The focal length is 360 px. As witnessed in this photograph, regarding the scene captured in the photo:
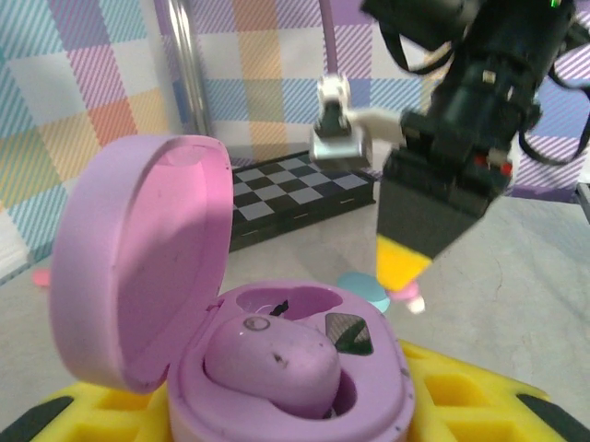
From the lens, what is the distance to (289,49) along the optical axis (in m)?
0.68

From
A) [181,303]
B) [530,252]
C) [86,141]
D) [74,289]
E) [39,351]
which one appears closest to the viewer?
[74,289]

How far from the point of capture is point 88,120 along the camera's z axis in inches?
23.10

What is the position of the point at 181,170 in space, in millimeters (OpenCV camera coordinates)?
(-22, -10, 73)

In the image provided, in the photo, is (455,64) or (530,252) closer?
(455,64)

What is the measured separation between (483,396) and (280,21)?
720 mm

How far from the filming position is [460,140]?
189mm

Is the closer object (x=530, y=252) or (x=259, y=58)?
(x=530, y=252)

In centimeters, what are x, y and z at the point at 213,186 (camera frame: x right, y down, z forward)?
(-1.8, -0.8, 8.6)

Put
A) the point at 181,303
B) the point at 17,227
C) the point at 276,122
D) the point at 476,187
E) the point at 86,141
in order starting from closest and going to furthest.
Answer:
the point at 181,303
the point at 476,187
the point at 17,227
the point at 86,141
the point at 276,122

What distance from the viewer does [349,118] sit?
0.24 meters

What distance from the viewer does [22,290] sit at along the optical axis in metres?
0.46

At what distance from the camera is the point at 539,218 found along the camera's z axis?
51.4 centimetres

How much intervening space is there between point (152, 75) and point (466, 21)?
0.64 metres

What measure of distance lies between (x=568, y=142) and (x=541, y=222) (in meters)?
0.17

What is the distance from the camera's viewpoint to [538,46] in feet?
0.68

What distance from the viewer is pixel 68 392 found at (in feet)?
0.20

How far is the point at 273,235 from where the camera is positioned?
20.34 inches

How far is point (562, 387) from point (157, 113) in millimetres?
744

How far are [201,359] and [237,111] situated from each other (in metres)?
0.78

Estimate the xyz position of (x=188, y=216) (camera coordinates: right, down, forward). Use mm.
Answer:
(-23, -1, 83)

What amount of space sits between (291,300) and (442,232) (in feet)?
0.47

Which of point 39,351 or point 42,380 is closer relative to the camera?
point 42,380
